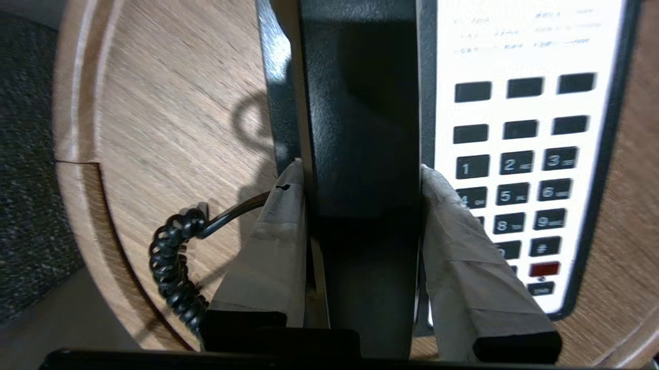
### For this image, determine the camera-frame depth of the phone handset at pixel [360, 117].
Approximately 11cm.

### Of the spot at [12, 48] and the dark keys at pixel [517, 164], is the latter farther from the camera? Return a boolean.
false

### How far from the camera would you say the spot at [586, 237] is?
About 17cm from the camera.

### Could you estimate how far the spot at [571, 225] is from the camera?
Roughly 17cm from the viewpoint.

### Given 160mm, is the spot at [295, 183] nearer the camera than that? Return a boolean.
true

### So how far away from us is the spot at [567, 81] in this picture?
About 15cm from the camera.

